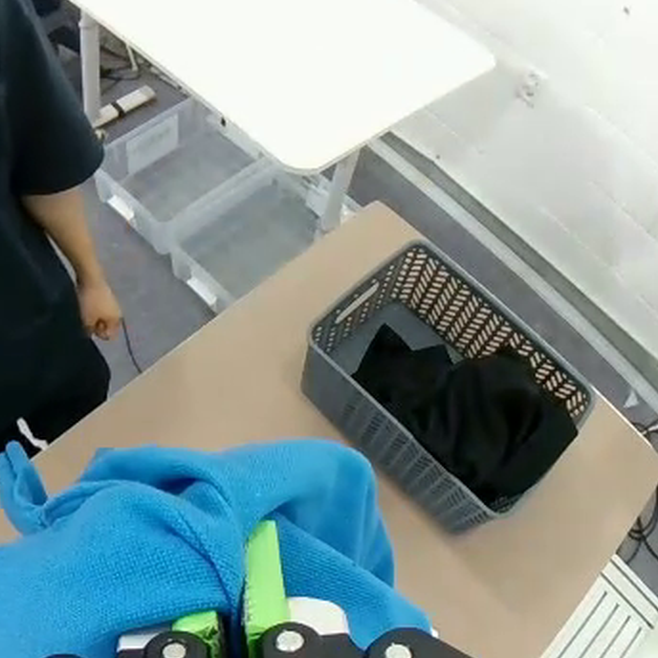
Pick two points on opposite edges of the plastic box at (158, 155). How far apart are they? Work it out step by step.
Real size ≈ 30.6 cm
Edge pixels: (132, 131), (205, 199)
Size in pixels = sqrt((205 - 132)^2 + (199 - 131)^2) = 100 px
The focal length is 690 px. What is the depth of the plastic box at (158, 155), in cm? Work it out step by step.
Depth = focal length * real size / size in pixels = 690 * 30.6 / 100 = 211.1 cm
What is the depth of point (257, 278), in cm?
198.8
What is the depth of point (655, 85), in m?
1.422
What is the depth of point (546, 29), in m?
1.575
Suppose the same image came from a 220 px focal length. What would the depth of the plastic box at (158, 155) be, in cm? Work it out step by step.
Depth = focal length * real size / size in pixels = 220 * 30.6 / 100 = 67.3 cm
